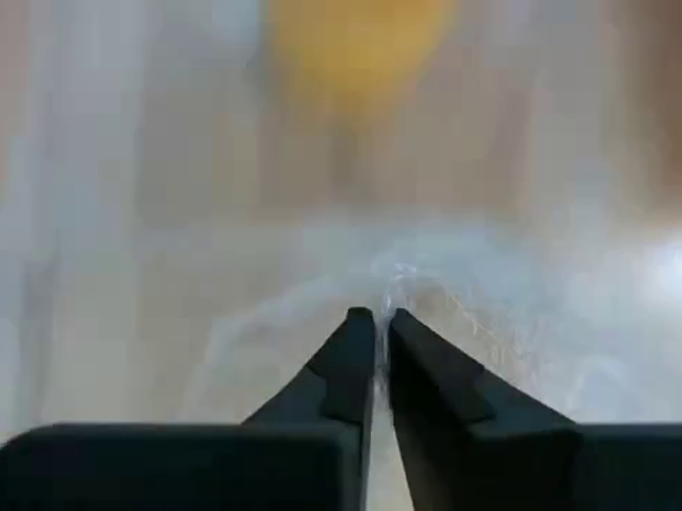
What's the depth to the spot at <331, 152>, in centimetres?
23
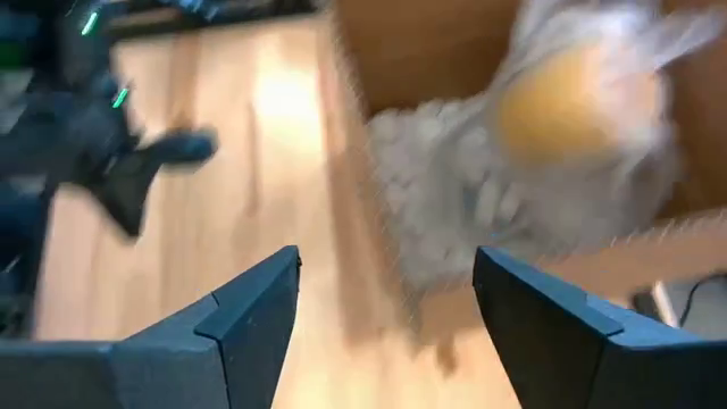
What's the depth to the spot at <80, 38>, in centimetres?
26
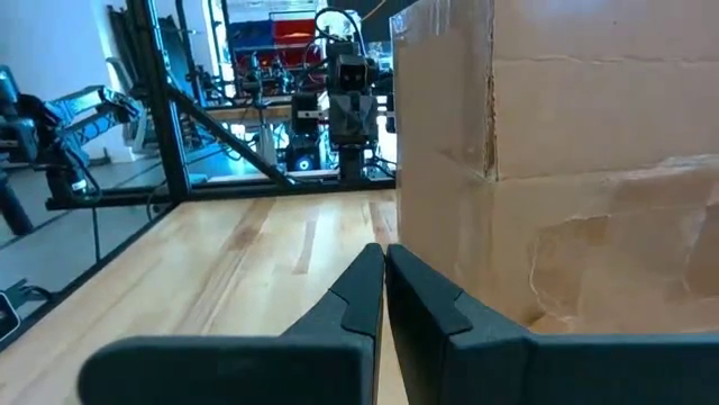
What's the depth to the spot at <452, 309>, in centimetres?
7
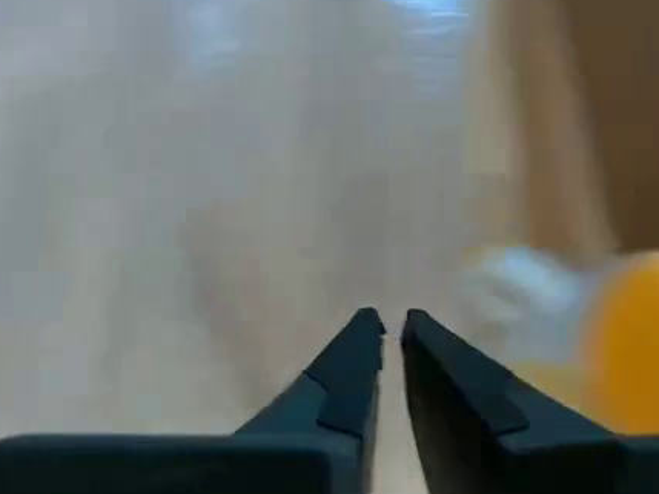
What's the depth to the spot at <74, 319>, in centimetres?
22
